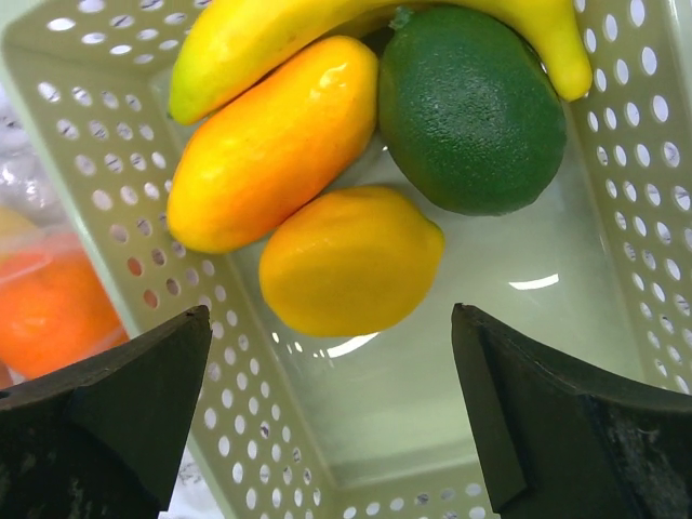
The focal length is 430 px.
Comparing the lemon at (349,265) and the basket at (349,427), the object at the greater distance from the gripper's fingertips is the basket.
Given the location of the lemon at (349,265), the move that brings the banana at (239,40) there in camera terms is 1.5 in right, 3.1 in down and 0.8 in forward.
